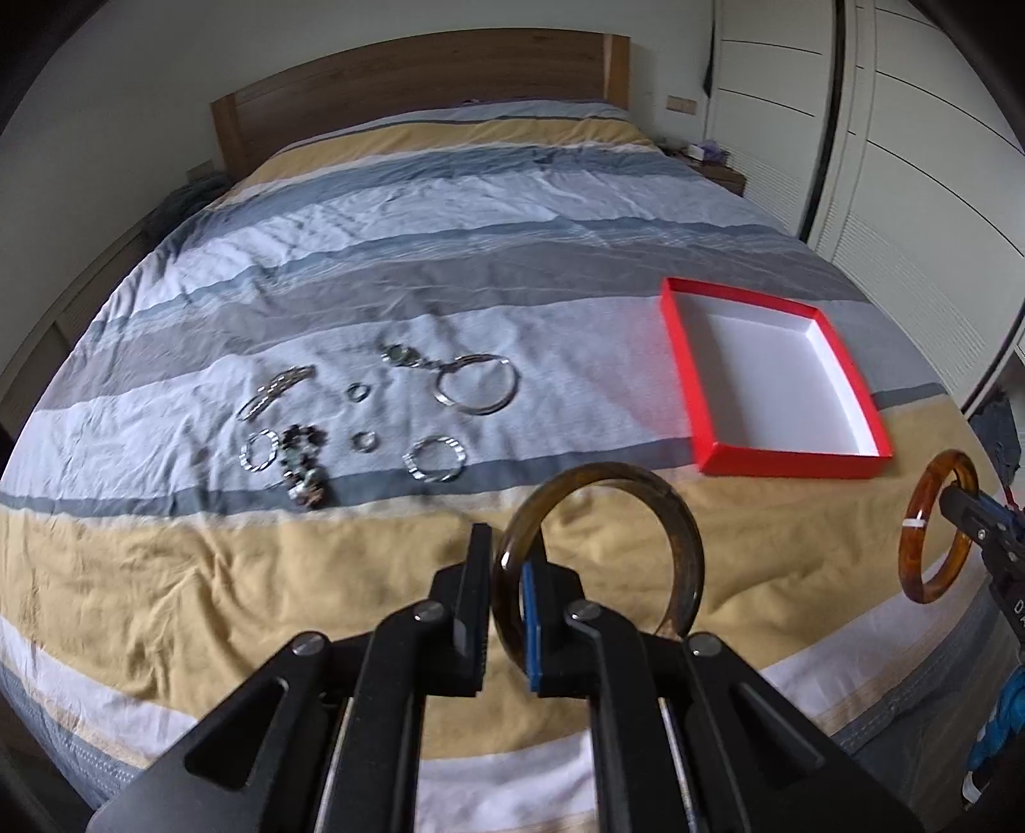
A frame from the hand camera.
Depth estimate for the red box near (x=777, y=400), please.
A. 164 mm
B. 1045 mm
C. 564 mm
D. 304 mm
D.
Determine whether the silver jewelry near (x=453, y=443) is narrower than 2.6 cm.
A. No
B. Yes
A.
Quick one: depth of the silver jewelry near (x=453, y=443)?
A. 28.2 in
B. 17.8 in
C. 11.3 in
C.
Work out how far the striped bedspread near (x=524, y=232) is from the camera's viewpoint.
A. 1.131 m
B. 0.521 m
B.
